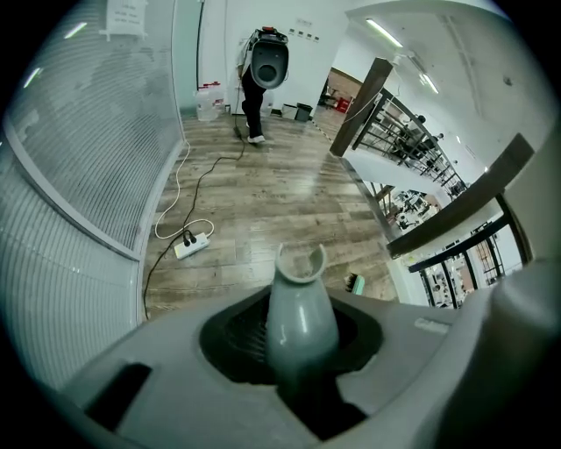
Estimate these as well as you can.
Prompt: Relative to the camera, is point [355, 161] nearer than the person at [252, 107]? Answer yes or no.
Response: No.

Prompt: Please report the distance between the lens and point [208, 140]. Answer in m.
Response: 1.314

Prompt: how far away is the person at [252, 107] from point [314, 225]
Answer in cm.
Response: 143.3

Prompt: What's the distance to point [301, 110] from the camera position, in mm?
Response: 2084

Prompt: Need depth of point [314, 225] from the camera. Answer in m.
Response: 1.014

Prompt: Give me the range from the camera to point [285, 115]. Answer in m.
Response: 2.154

